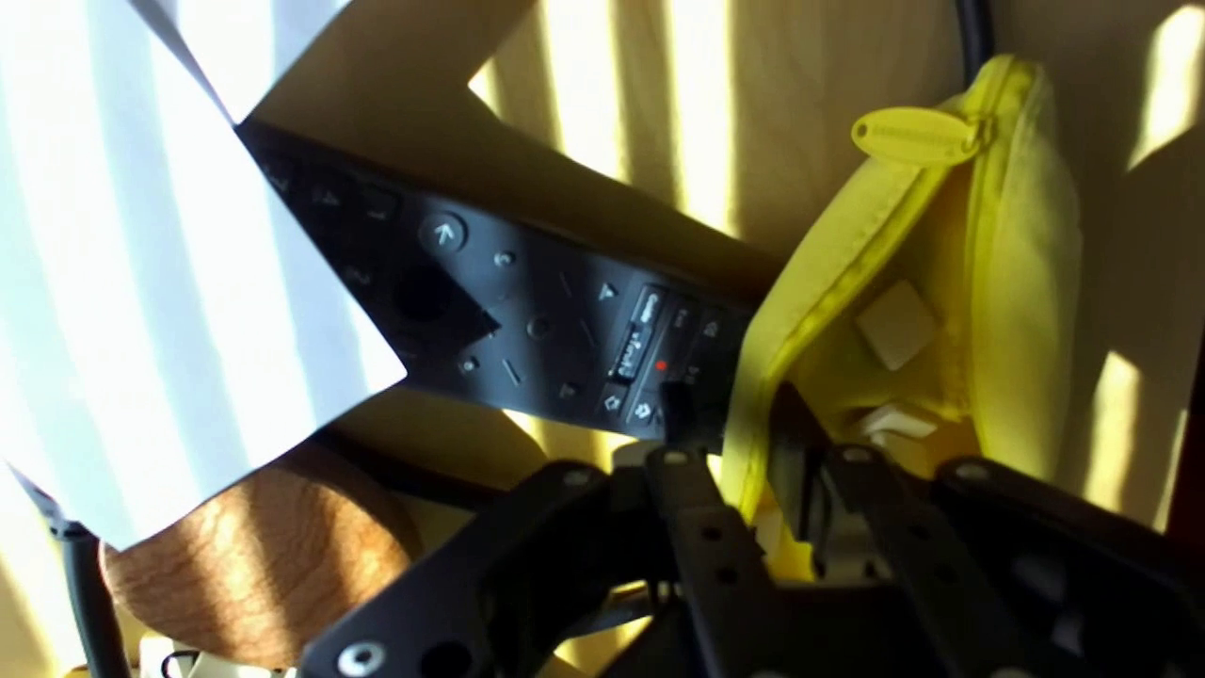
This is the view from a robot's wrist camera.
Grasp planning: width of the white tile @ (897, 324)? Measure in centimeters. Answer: 1.7 centimeters
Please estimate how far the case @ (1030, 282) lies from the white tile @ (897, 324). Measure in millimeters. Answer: 29 millimeters
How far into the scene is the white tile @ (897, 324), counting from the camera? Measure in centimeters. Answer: 17.2 centimeters
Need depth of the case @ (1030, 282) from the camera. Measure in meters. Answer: 0.156 meters
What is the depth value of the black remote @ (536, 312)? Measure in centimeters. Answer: 15.8 centimeters
